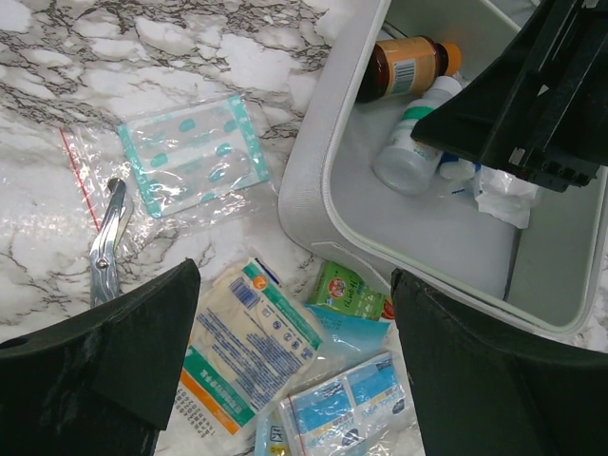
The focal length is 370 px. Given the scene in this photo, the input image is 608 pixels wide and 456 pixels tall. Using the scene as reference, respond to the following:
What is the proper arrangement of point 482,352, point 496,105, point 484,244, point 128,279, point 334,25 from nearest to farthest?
1. point 482,352
2. point 496,105
3. point 128,279
4. point 334,25
5. point 484,244

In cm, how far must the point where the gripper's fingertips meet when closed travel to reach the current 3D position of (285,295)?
12.7

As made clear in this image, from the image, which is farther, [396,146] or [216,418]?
[396,146]

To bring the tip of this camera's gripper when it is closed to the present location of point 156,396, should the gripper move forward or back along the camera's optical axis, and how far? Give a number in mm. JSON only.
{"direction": "back", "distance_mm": 37}

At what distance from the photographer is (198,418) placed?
250mm

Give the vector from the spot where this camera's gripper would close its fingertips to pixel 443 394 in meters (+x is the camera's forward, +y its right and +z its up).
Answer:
(-0.053, 0.042, -0.023)

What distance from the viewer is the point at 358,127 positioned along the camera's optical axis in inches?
12.29

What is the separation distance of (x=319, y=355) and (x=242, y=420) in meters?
0.069

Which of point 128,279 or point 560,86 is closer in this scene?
point 560,86

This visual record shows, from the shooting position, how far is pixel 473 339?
0.079 m

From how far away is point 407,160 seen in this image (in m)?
0.276

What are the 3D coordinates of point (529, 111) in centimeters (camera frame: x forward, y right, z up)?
(20.8, 12.6, 6.8)

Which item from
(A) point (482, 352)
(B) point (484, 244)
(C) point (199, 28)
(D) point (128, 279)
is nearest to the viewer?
(A) point (482, 352)

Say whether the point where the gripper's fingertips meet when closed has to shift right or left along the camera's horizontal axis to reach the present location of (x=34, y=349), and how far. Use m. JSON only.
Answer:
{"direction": "left", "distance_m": 0.045}

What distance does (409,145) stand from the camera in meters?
0.275

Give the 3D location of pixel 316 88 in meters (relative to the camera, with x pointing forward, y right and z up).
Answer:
(0.287, 0.008, 0.111)

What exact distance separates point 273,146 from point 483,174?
0.201m

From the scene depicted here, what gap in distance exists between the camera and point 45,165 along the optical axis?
22.9 centimetres

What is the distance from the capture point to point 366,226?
0.302 metres

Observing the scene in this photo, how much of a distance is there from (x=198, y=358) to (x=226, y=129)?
16.3cm

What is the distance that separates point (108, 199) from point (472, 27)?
1.011 ft

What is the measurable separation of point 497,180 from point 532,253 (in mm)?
77

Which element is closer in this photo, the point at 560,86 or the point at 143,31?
the point at 560,86

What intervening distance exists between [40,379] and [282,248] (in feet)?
0.724

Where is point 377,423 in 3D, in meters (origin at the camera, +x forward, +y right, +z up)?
(0.281, 0.054, -0.145)

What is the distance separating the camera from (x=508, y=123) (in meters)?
0.203

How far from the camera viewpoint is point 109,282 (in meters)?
0.237
